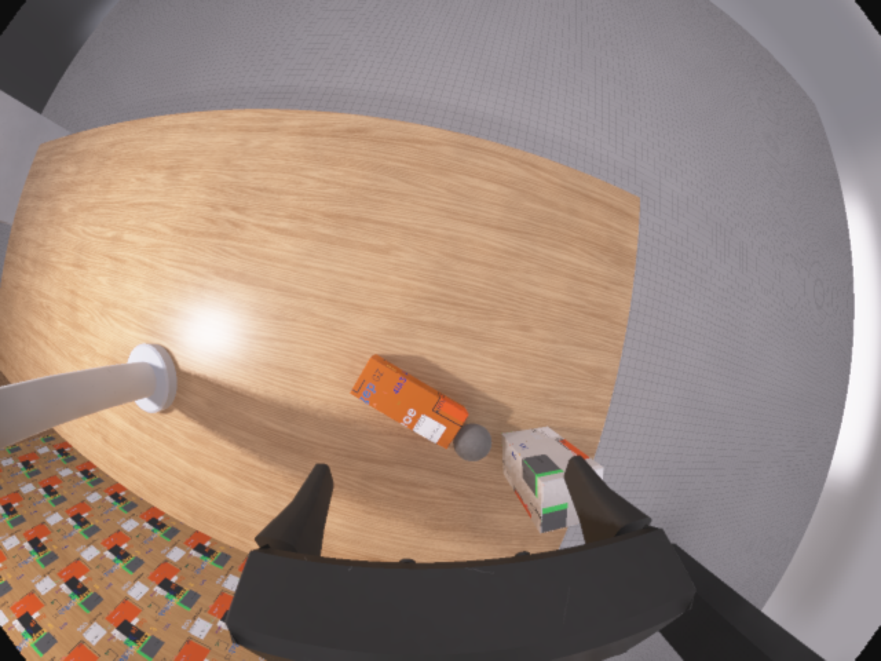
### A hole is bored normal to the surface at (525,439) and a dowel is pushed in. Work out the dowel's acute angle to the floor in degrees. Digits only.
0

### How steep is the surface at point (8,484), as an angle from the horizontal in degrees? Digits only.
90

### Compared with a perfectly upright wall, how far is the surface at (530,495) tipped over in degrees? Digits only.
0

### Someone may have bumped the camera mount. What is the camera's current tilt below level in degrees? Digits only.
86

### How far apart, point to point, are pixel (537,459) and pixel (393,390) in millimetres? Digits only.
146

